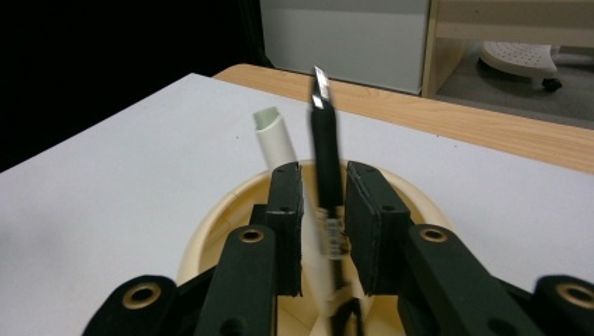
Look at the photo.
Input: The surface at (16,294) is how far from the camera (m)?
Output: around 0.23 m
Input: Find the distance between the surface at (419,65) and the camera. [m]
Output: around 1.32 m
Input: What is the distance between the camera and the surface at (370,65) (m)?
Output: around 1.45 m
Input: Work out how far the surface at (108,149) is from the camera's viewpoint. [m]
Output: around 0.37 m
